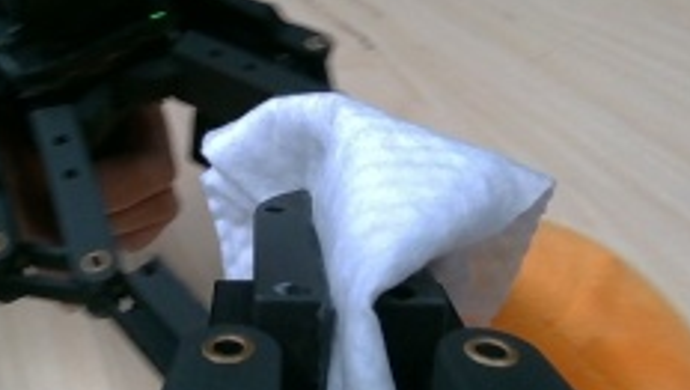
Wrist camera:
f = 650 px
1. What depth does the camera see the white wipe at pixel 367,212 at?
0.09 m.
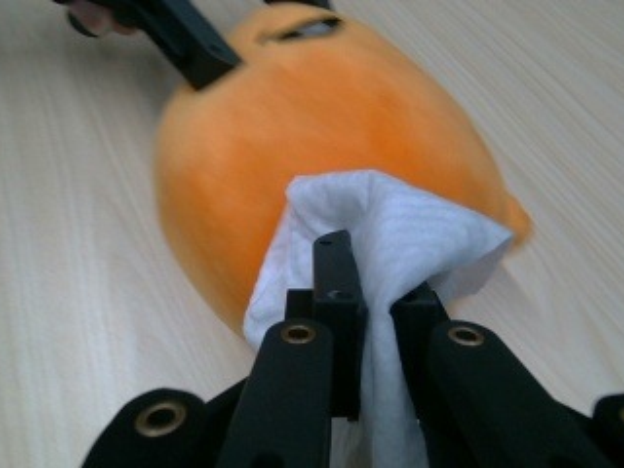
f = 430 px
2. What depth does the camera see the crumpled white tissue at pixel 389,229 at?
0.09 m.
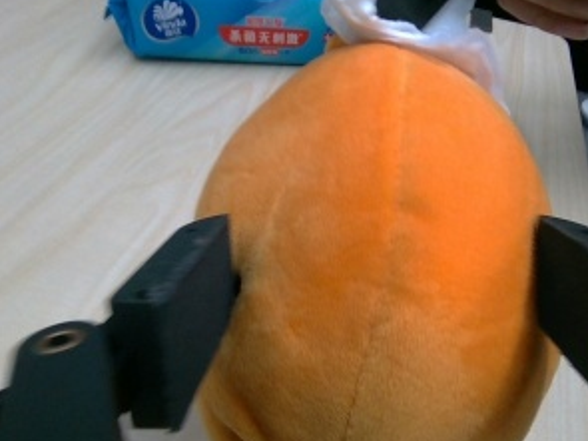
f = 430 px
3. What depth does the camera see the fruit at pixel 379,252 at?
0.08 m.
